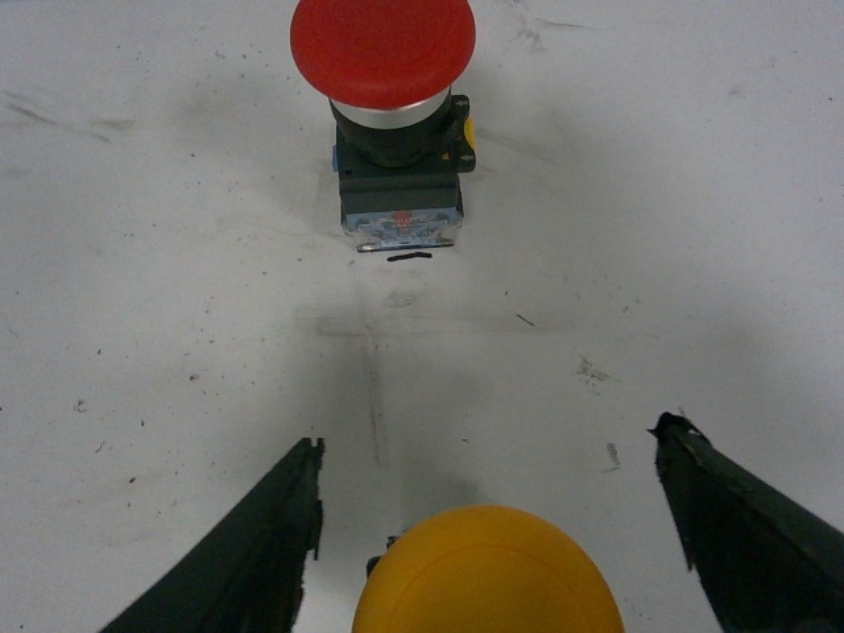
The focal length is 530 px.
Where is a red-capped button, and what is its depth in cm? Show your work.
Pixel: (371, 53)
Opposite edges: (293, 54), (471, 54)
Apparent span = 471 − 293 = 178 px
True span ≈ 3.7 cm
Distance = focal length × true span / apparent span = 530 × 3.7 / 178 = 11.0 cm
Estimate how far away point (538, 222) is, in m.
0.177
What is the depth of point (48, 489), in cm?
15.2
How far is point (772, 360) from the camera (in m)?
0.161
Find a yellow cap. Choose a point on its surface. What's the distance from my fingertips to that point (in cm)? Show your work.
Where the fingertips would meet: at (463, 440), depth ≈ 10.0 cm
Yellow cap: at (479, 567), depth ≈ 7.3 cm
Ahead = object depth − fingertip depth = 7.3 − 10.0 = -2.7 cm
Right of the fingertips ≈ 0.0 cm
Down from the fingertips ≈ 1.2 cm
Total distance = √(ahead² + right² + down²) = √((-2.7)² + 0.0² + 1.2²) = 3.0 cm
